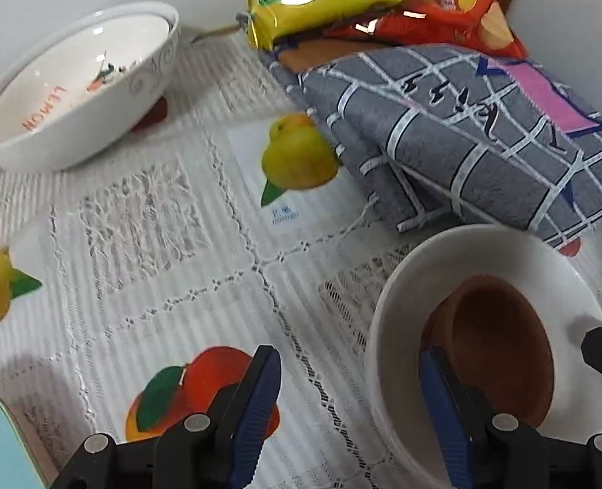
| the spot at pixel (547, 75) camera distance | 26.0 centimetres |
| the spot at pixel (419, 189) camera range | 19.6 centimetres |
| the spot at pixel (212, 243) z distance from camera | 20.5 centimetres |
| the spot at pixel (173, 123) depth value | 25.8 centimetres |
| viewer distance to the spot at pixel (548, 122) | 22.7 centimetres |
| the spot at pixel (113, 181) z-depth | 22.6 centimetres |
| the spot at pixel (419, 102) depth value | 22.0 centimetres |
